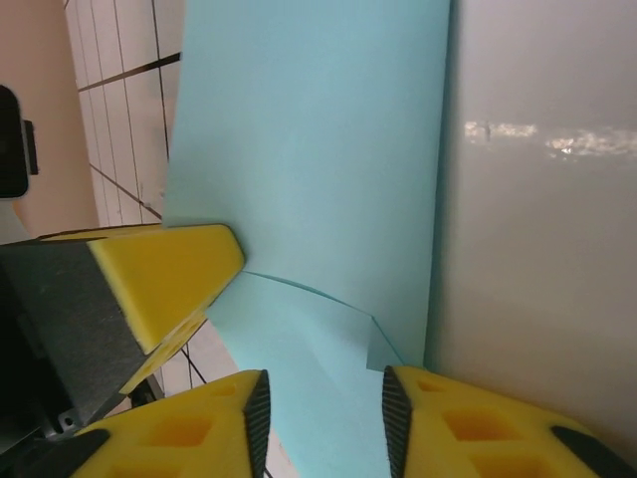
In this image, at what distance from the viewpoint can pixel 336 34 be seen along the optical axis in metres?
0.10

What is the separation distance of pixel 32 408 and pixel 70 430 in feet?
0.05

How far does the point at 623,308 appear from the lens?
61mm

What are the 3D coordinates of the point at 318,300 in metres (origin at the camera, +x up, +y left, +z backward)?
(-0.018, 0.000, -0.122)

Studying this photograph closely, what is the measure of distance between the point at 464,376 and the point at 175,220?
0.436 feet

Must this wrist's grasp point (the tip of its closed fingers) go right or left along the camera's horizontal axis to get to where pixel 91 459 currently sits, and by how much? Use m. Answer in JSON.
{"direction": "left", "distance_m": 0.035}

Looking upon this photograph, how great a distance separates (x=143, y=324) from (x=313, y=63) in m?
0.09

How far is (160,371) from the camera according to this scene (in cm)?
39.2

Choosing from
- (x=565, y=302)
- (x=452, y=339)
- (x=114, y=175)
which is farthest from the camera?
(x=114, y=175)

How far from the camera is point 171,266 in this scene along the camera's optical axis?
114 millimetres

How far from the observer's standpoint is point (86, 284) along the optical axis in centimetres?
10.8

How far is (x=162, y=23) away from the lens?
211 millimetres

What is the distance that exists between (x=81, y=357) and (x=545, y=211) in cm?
12.3

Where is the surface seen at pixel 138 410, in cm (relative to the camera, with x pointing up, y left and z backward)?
(-3.0, 3.3, -7.1)

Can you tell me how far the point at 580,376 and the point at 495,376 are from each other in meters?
0.02

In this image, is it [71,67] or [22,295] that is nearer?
[22,295]

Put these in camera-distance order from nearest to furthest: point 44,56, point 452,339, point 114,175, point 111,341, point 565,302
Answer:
1. point 565,302
2. point 452,339
3. point 111,341
4. point 114,175
5. point 44,56

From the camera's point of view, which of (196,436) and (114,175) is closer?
(196,436)

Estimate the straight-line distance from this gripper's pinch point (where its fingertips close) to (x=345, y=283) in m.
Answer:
0.03

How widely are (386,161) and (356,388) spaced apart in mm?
68

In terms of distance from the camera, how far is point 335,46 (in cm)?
10.2

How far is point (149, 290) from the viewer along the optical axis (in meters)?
0.11

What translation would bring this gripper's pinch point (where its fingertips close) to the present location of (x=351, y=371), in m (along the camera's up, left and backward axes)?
(-0.004, -0.008, -0.025)

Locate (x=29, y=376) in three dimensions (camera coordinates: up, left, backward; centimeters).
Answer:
(-4.1, 9.0, -12.1)

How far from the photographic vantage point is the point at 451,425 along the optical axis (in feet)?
0.23

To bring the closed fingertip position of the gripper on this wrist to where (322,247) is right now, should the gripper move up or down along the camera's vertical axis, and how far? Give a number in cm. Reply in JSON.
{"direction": "up", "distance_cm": 3.3}

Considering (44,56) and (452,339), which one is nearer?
(452,339)
